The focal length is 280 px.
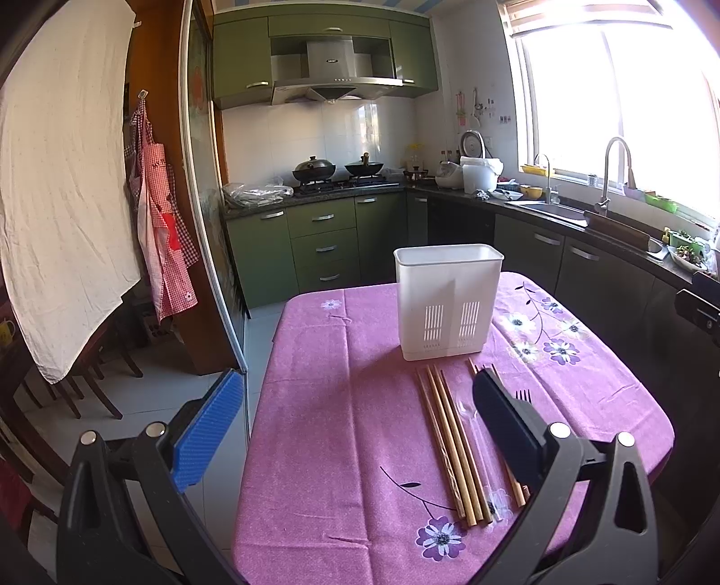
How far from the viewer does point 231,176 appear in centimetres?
191.5

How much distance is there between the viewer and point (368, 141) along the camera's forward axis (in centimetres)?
217.7

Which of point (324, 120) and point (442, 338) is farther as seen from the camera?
point (324, 120)

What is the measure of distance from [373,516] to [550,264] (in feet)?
3.556

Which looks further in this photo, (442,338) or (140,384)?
(140,384)

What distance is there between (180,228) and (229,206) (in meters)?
0.695

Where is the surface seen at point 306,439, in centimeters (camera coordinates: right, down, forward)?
(-6.0, 17.1, 29.3)

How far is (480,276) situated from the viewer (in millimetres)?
333

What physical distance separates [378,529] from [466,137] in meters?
2.048

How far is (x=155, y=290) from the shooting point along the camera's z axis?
962mm

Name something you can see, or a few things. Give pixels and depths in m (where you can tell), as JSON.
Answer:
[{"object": "purple flowered tablecloth", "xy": [342, 428], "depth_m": 0.307}, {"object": "clear plastic spoon", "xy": [477, 441]}, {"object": "white slotted utensil holder", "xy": [448, 301], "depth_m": 0.351}, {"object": "sink", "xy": [558, 209], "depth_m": 1.104}, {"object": "black fork", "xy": [523, 396]}, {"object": "white sheet", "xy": [59, 189]}]

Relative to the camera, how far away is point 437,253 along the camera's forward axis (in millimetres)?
380

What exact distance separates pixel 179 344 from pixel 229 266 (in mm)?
705

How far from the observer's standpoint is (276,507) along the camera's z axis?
0.212m

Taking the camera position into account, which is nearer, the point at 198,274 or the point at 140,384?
the point at 198,274

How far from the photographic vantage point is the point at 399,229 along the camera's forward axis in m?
2.011

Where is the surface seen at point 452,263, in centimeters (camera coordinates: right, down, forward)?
(11.8, -3.9, 32.4)

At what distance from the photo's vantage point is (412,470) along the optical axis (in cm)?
24.6
